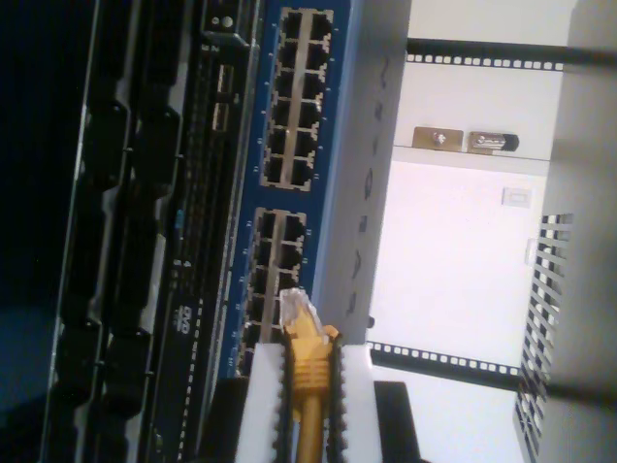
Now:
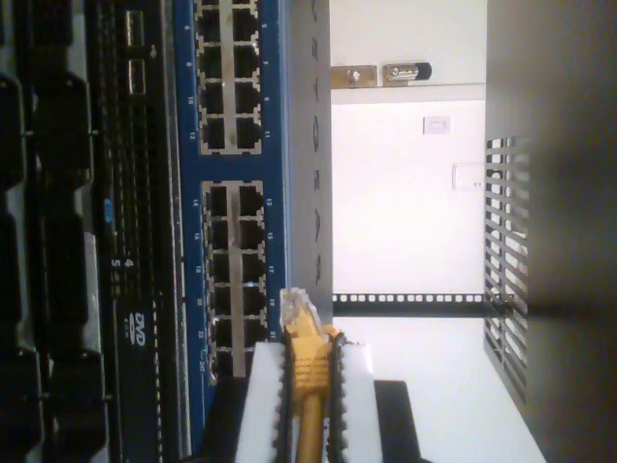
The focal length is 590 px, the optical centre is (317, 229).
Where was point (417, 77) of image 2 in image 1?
[503, 147]
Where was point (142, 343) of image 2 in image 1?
[185, 331]
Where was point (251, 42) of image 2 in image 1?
[316, 100]
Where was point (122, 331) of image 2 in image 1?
[172, 319]
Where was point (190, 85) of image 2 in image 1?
[261, 129]
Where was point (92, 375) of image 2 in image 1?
[142, 352]
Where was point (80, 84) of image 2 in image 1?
[175, 117]
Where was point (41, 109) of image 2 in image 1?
[142, 132]
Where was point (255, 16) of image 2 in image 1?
[322, 81]
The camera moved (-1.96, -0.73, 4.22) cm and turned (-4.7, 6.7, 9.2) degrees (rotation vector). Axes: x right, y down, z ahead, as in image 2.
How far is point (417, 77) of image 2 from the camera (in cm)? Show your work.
In image 1: (503, 147)
Lens distortion: small
Corrected for the turn = (503, 147) rotated by (4.7, -6.7, -9.2) degrees = (413, 77)
Parallax in x = 413 - 417 = -4 px, too small to triangulate
Estimated depth ≈ 323.0 cm
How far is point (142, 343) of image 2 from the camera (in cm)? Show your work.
In image 1: (185, 331)
Lens distortion: small
Corrected for the turn = (185, 331) rotated by (4.7, -6.7, -9.2) degrees = (127, 310)
Parallax in y = 310 - 343 = -33 px
Pixels from centre = 310 - 229 = 81 px
Depth = (focal length * move down - pixels from centre * move ahead) / parallax = (590 * (-0.73) - 81 * 4.22) / (-33) = (-430.7 - 341.82) / (-33) = -772.52 / (-33) = 23.4 cm
